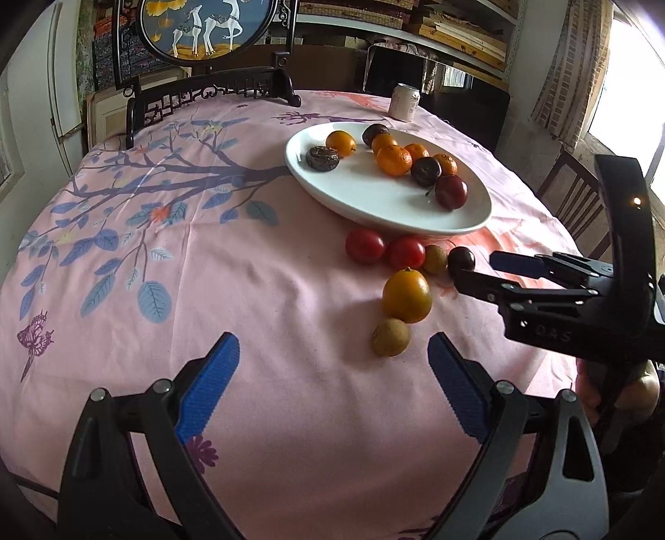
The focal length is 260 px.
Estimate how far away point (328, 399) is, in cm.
13.4
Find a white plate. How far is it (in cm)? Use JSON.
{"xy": [374, 199], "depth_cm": 26.4}
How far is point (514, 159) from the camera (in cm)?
125.5
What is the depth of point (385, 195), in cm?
27.4
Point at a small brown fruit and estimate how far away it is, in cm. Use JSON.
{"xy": [390, 337], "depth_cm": 14.8}
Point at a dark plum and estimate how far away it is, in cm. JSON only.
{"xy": [460, 259], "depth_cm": 19.8}
